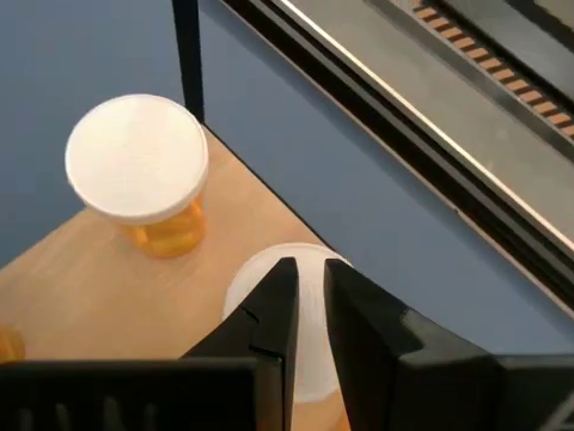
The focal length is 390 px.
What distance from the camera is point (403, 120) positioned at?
266mm

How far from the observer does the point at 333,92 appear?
28.1 cm

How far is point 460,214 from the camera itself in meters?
0.261

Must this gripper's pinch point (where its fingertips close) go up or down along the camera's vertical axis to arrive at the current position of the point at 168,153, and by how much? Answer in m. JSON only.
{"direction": "up", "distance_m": 0.038}

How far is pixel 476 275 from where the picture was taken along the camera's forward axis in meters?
0.247

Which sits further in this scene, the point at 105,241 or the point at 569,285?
the point at 569,285

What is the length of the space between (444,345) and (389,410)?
14mm

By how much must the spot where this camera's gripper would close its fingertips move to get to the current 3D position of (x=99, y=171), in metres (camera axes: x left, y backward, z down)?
(0.068, -0.012, -0.031)

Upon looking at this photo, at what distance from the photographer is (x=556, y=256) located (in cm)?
24.5

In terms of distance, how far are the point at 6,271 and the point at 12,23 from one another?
19.8cm

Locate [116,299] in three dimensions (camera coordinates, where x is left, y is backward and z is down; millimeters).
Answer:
(75, -171, 37)

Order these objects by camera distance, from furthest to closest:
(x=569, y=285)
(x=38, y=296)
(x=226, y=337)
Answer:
(x=569, y=285) > (x=38, y=296) > (x=226, y=337)

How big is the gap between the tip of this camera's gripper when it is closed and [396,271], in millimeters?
143

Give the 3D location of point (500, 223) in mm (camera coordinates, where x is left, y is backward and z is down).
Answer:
(-138, -251, 5)

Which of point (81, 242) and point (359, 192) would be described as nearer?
point (81, 242)

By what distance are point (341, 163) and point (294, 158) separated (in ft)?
0.105

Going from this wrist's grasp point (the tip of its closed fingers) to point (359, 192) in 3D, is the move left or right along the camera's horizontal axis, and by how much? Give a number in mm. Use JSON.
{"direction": "right", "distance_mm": 38}

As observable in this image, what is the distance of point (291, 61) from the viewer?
0.289 m

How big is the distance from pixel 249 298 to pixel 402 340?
31 mm

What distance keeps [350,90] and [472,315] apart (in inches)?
6.57

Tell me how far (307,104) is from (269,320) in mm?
229

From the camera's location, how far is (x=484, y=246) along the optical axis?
0.838 feet

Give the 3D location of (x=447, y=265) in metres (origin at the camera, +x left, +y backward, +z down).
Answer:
(-0.102, -0.246, 0.031)

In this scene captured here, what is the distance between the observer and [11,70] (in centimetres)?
25.2

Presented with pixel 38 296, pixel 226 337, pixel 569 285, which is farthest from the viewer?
pixel 569 285

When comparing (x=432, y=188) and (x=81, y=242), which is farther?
(x=432, y=188)

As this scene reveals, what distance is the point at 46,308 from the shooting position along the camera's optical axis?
0.542 ft
